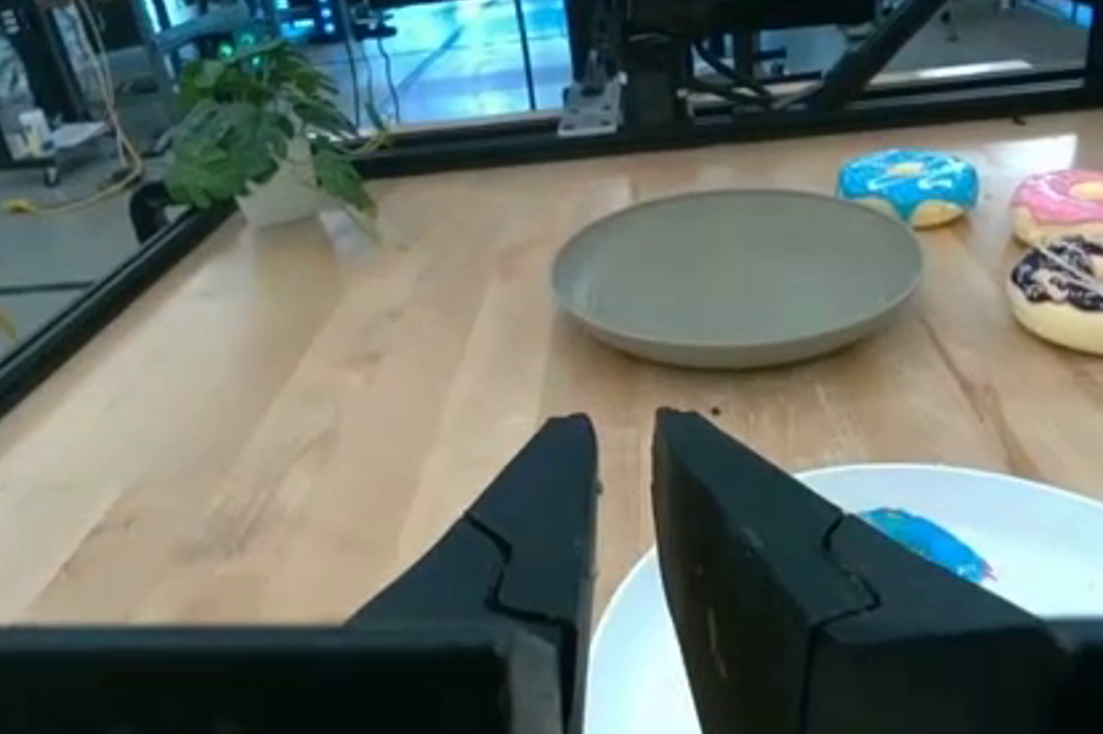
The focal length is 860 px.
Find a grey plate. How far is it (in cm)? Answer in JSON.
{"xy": [718, 277], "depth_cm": 48.8}
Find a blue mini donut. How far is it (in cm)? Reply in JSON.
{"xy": [918, 184], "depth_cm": 52.5}
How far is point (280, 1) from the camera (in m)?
3.798
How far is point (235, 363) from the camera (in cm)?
48.4
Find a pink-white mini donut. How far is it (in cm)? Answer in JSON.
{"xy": [1067, 203], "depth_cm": 46.1}
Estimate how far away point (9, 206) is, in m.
3.573
